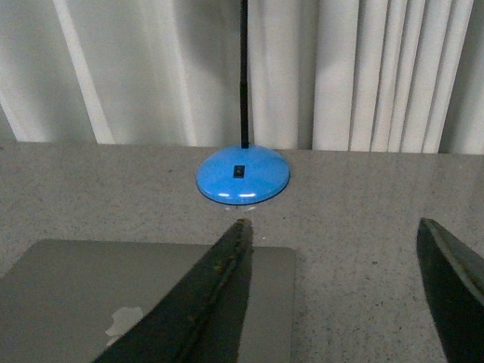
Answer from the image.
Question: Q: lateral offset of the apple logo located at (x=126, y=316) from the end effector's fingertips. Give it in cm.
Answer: Left: 17.3 cm.

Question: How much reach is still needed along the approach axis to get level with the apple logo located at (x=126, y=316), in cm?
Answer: 14.8 cm.

